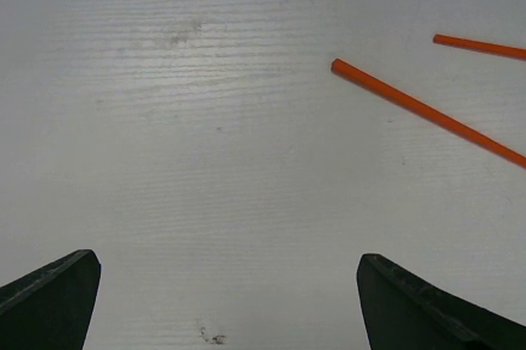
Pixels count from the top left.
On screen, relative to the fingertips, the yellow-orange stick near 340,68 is higher.
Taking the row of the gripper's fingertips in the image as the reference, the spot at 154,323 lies below it.
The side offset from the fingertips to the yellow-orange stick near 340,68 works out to 6 cm to the right.
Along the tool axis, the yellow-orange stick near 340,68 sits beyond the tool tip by 16 cm.
